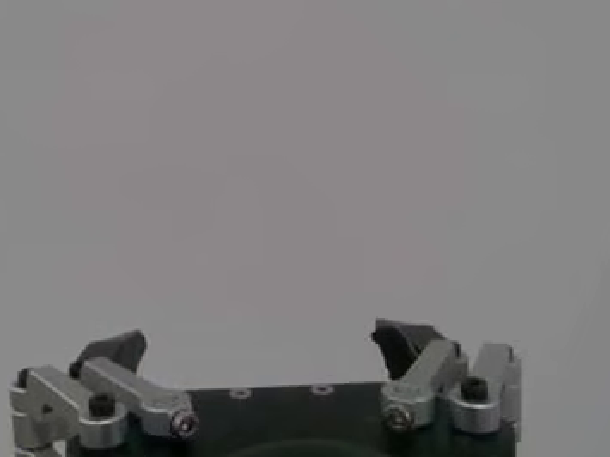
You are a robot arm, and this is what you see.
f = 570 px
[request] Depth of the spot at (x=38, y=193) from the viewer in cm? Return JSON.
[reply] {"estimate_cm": 46.2}
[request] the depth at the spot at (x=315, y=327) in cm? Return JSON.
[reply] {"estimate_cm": 44.3}
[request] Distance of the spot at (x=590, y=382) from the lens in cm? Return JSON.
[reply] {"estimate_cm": 42.7}
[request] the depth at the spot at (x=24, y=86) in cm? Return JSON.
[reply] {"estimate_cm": 44.4}
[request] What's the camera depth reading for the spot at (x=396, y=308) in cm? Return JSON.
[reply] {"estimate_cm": 43.1}
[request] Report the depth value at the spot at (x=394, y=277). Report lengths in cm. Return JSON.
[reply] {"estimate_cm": 42.6}
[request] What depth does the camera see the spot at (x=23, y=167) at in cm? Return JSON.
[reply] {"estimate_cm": 46.0}
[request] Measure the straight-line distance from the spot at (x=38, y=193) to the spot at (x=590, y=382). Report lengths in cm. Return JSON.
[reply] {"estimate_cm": 45.0}
